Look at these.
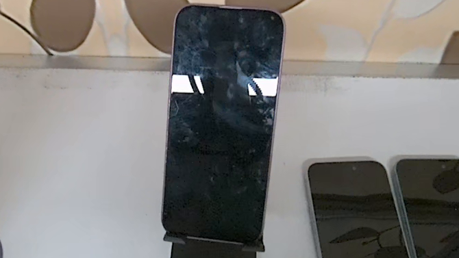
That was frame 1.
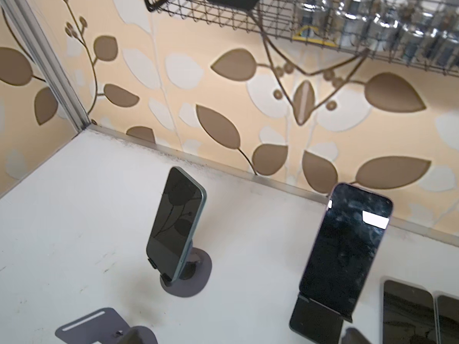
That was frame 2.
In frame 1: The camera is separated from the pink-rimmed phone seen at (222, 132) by 0.30 m.
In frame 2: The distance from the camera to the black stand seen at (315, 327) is 0.37 m.
